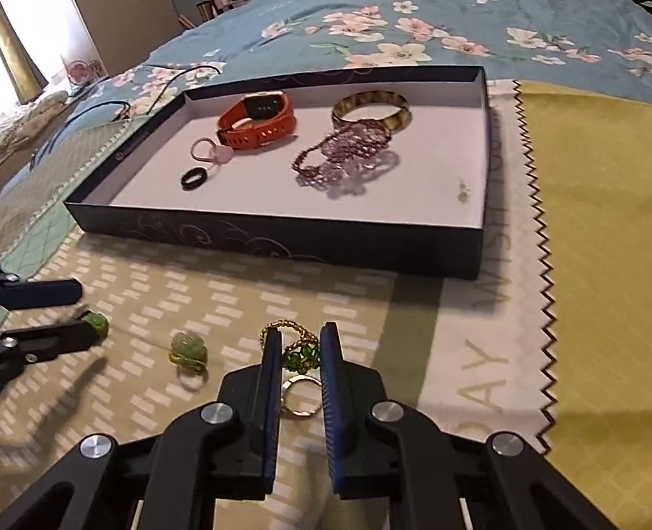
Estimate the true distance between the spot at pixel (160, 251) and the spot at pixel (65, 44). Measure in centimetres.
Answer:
Approx. 277.8 cm
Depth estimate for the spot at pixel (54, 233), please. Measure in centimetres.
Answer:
Approx. 29.4 cm
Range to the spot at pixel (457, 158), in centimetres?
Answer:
Approx. 23.6 cm
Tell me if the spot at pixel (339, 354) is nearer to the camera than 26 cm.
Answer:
Yes
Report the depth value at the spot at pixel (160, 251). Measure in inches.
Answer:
Approx. 9.4 in
